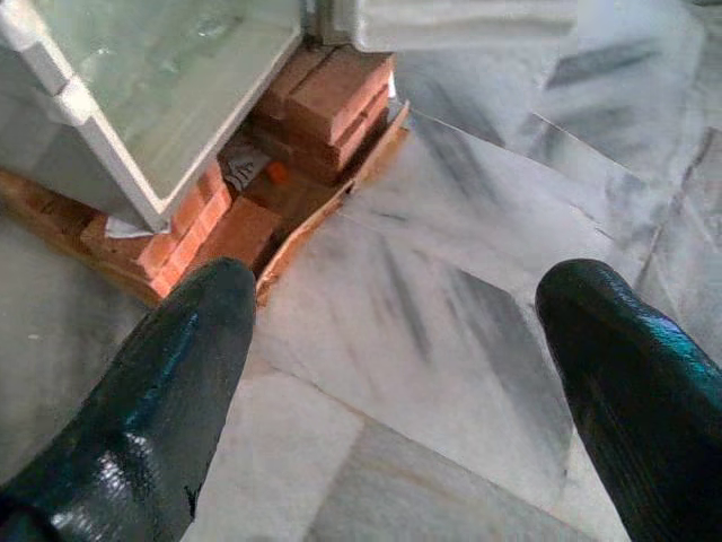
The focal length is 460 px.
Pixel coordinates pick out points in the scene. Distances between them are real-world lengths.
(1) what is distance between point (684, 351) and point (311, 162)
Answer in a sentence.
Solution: Measured in 3D, the distance from point (684, 351) to point (311, 162) is 84.4 centimeters.
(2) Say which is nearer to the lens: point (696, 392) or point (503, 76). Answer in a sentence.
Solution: Looking at point (696, 392) and point (503, 76), what sits nearer the lens is point (696, 392).
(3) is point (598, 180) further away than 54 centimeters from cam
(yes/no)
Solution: Yes.
